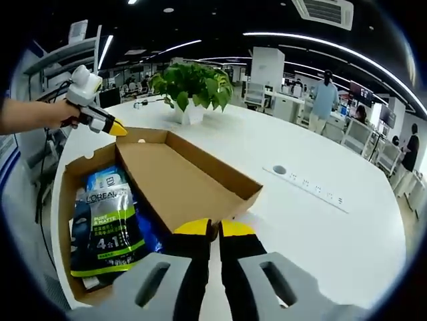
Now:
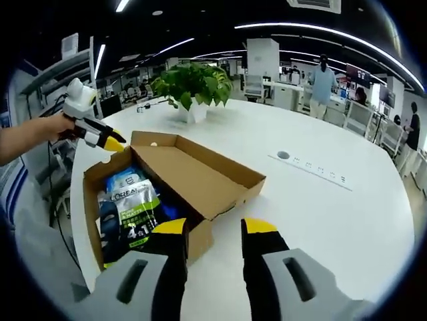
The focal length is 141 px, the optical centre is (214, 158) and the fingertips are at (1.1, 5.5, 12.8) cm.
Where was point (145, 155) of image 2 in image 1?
[129, 155]
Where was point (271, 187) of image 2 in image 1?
[264, 204]
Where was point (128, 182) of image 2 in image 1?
[108, 183]
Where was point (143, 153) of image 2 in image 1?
[125, 153]
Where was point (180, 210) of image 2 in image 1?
[154, 224]
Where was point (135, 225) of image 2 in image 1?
[105, 234]
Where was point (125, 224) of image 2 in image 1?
[96, 231]
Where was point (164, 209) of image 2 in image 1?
[138, 221]
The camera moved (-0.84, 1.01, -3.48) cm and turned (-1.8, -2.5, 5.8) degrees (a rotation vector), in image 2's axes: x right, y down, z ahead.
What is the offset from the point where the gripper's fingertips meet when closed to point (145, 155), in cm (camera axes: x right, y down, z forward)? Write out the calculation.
Same point in image 1: (129, 155)
Lens distortion: too large to triangulate
Depth by eye ≈ 28.6 cm
Right of the camera ≈ -15.2 cm
Down from the camera ≈ -0.6 cm
Offset = (right, down, depth) - fingertips = (-15.2, -0.6, 28.6) - (1.1, 5.5, 12.8) = (-16.3, -6.1, 15.8) cm
Would closing now pinch that exact spot? no
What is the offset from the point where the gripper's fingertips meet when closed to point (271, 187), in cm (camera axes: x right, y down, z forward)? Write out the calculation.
Same point in image 1: (264, 204)
Lens distortion: small
Without the rotation = (264, 204) rotated by (1.8, 2.5, -5.8) degrees = (275, 194)
Shift in y = 194 - 187 = 7 px, too small to triangulate
Depth by eye ≈ 29.9 cm
Right of the camera ≈ 13.0 cm
Down from the camera ≈ 6.7 cm
Offset = (right, down, depth) - fingertips = (13.0, 6.7, 29.9) - (1.1, 5.5, 12.8) = (11.9, 1.2, 17.1) cm
Would closing now pinch that exact spot? no
